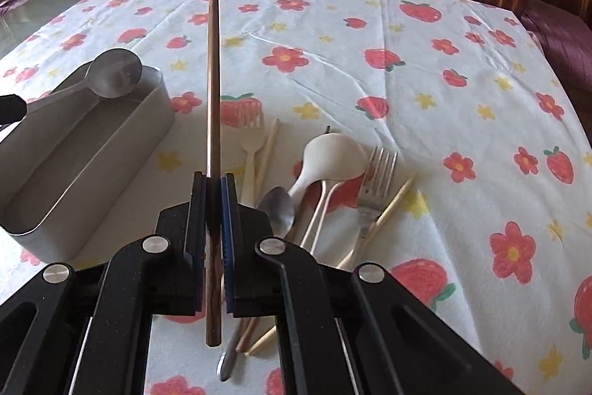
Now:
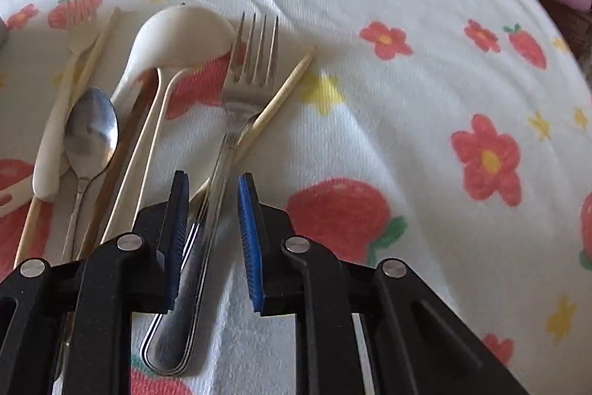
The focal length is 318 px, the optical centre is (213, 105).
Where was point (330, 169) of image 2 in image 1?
[417, 252]
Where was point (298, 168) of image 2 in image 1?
[399, 251]
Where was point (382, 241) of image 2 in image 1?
[440, 296]
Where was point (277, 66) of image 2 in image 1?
[392, 186]
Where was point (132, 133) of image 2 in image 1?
[299, 222]
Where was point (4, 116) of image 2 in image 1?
[186, 190]
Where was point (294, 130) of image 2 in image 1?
[399, 227]
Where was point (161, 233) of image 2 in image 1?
on the gripper
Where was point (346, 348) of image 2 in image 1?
on the gripper
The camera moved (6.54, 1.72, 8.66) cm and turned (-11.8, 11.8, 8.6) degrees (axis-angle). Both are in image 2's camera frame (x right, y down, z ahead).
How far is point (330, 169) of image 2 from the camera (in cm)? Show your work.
Match in image 1: (417, 252)
Lens distortion: too large to triangulate
Estimated depth: about 13.3 cm
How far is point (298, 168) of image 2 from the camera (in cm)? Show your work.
Match in image 1: (399, 251)
Lens distortion: too large to triangulate
Estimated depth: about 13.5 cm
